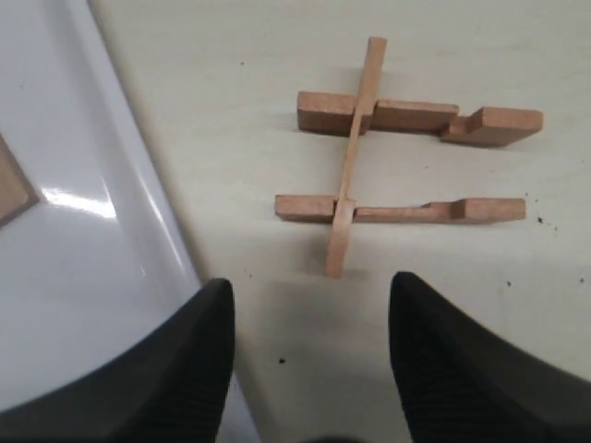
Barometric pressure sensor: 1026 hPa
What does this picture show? Two dark gripper fingers point toward notched wooden pieces, one lying across the others, on a pale surface beside a white tray-like object.
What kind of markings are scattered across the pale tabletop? Small dark specks
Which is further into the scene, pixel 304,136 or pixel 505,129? pixel 304,136
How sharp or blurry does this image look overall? Slightly soft and blurry
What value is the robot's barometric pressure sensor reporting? The barometric pressure sensor reads 1026 hPa.
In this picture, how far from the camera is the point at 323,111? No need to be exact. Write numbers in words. one hundred forty-seven millimetres
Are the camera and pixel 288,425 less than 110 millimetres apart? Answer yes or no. no
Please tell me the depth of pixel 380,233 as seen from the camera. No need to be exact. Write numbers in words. one hundred sixty-three millimetres
